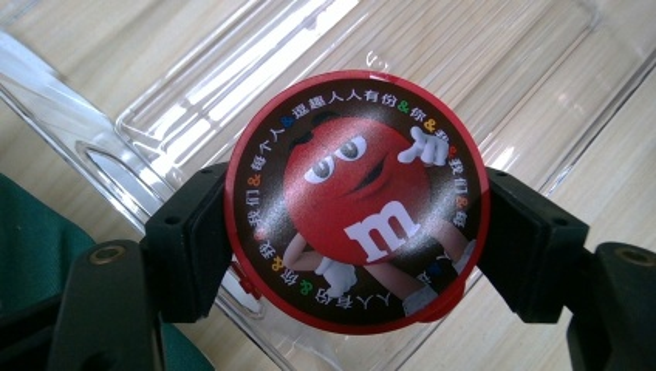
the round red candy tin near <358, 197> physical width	6.6 cm.
